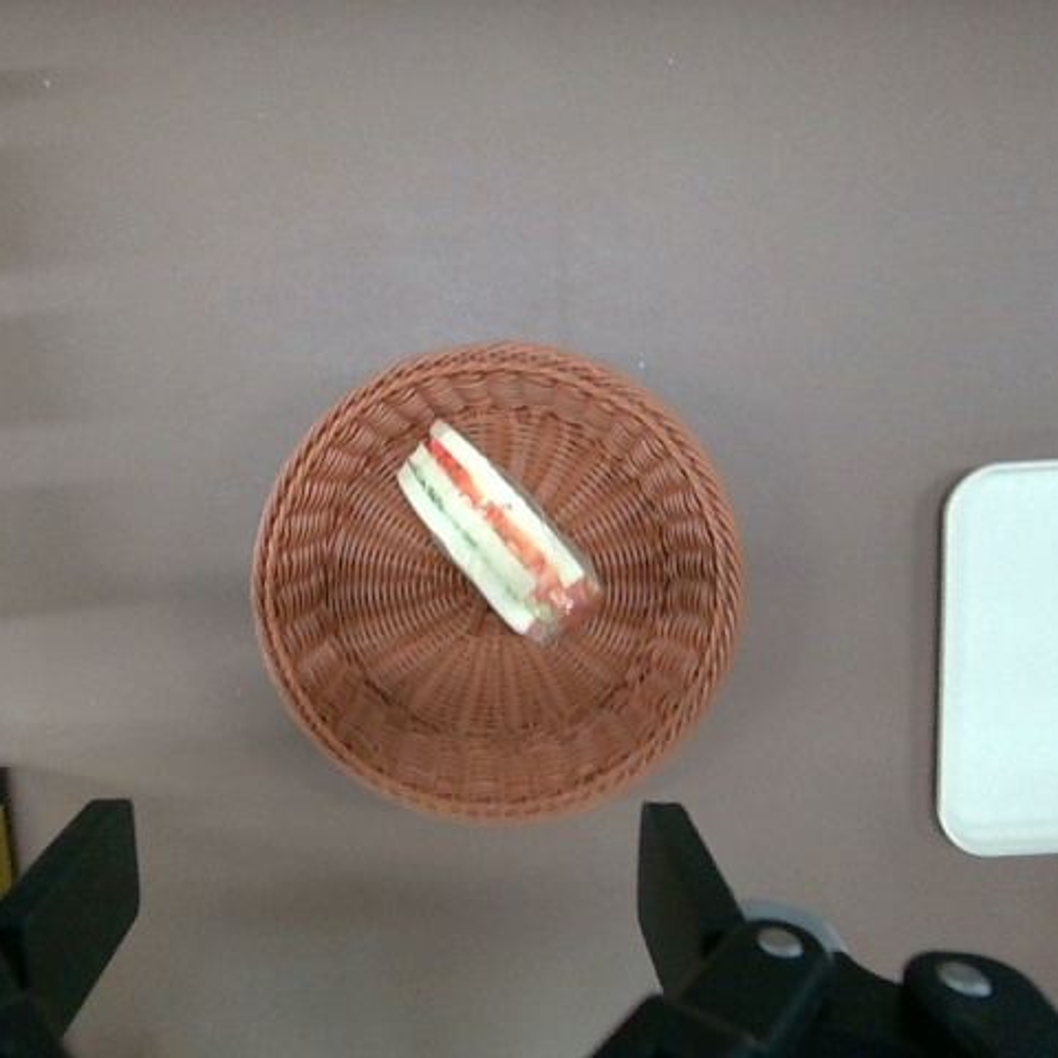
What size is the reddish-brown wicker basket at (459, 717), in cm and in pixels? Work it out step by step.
Actual span ~ 29.0 cm
Edge pixels: (254, 580), (739, 580)
Apparent span = 739 - 254 = 485 px
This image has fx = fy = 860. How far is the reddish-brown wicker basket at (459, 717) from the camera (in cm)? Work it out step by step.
Depth = focal length * actual span / apparent span = 860 * 29.0 / 485 = 51.4 cm
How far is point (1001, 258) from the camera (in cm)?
52.9
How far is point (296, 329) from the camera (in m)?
0.547
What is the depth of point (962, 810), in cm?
58.0
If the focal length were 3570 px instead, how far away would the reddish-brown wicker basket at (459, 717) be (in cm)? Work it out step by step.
Depth = focal length * actual span / apparent span = 3570 * 29.0 / 485 = 213.5 cm
